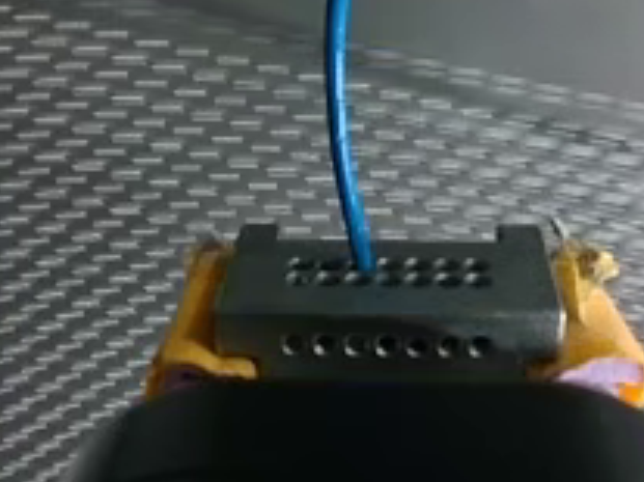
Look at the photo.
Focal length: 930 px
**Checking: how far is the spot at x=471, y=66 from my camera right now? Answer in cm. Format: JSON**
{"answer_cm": 42.7}

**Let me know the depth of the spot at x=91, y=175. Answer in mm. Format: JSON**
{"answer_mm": 487}

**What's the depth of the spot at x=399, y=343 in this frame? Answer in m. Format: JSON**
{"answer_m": 0.114}

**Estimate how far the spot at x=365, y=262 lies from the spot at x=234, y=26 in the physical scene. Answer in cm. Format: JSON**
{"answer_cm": 34.3}

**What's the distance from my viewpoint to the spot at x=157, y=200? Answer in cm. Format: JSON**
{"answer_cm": 48.5}

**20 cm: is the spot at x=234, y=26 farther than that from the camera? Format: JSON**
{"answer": true}

